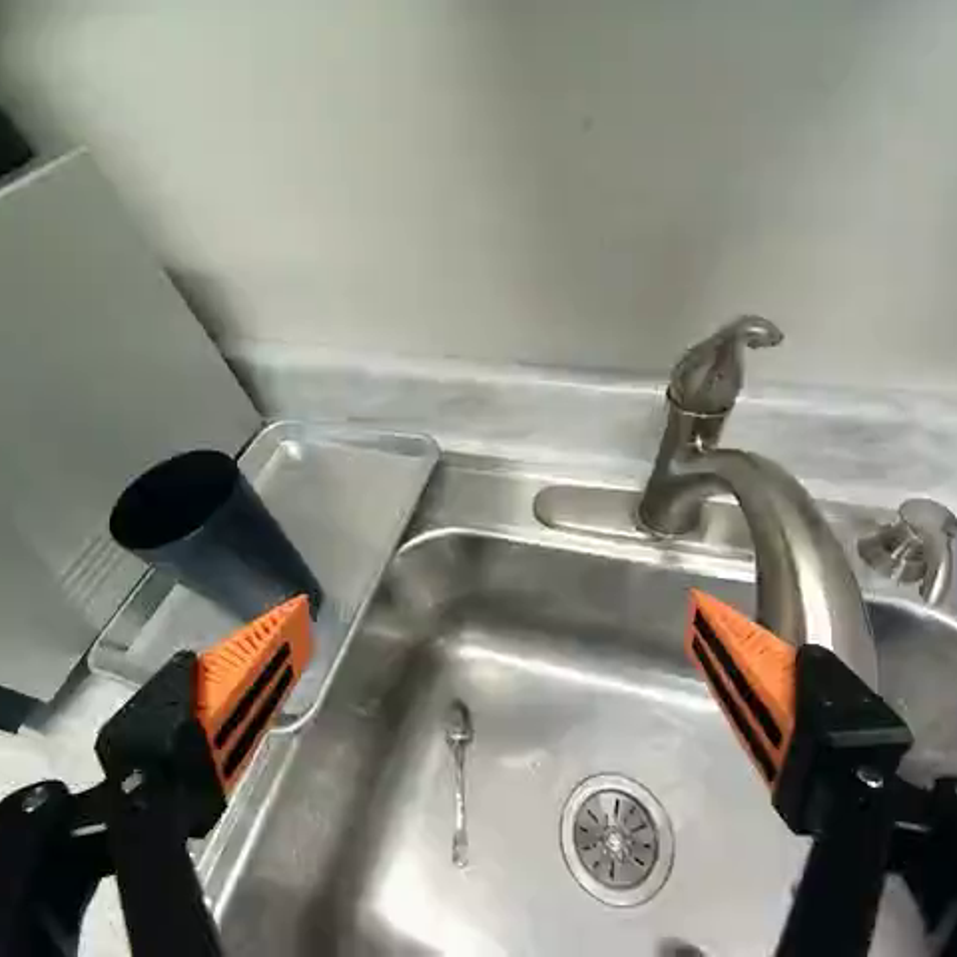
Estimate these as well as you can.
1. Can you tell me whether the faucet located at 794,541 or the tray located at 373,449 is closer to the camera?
The faucet.
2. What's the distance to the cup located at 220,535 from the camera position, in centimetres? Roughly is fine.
~32 cm.
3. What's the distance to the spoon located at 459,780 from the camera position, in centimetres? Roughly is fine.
~54 cm.
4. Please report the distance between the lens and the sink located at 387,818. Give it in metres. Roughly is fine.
~0.51 m.
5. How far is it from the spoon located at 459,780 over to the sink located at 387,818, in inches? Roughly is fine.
~3 in.
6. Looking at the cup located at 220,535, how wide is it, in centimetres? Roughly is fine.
~8 cm.
